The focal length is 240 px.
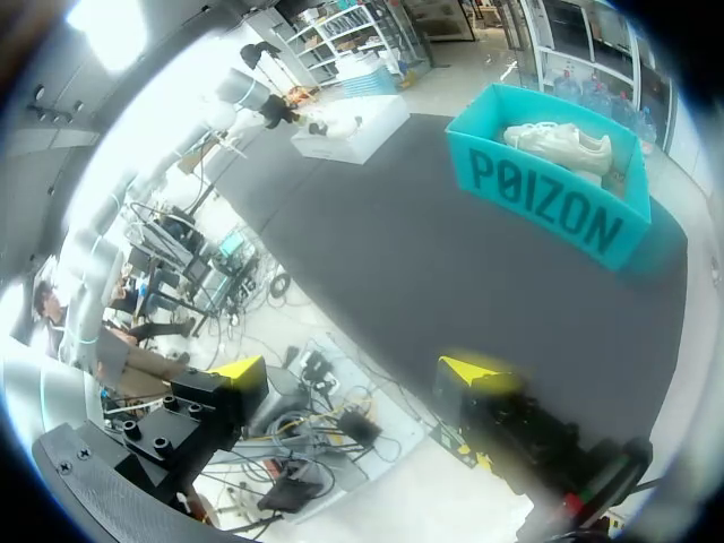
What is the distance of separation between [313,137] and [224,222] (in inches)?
110.77

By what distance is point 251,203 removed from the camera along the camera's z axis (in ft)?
3.12

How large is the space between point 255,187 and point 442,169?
2.840 ft

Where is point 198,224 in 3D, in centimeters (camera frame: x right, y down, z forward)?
(-287.1, -92.3, 366.9)

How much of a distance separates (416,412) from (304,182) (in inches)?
41.89

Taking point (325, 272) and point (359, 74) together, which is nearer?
point (325, 272)

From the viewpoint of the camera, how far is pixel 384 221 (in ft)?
1.79

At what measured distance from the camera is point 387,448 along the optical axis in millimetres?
854

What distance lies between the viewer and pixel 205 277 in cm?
181.4

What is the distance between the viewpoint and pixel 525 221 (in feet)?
1.24

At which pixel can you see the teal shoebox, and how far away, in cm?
(543,191), 28.8 cm

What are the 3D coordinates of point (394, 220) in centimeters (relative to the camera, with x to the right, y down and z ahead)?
(9.1, -12.5, 53.2)

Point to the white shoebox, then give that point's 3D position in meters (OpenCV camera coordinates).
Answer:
[352, 128], at (-0.006, -0.443, 0.628)

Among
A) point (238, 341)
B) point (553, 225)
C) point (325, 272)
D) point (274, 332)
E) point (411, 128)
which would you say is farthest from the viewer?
point (238, 341)

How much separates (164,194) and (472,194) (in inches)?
198.28

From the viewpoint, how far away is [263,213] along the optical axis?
0.85 m

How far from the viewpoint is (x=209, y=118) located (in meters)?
0.51

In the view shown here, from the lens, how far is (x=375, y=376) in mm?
1068
